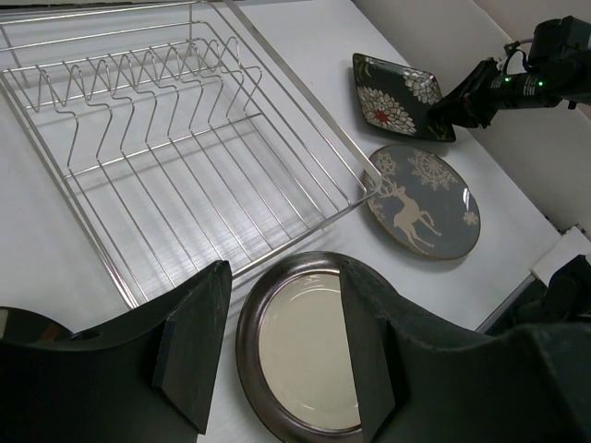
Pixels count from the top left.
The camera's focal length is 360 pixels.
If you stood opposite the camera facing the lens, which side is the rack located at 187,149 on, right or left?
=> right
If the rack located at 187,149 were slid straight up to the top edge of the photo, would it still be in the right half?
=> no
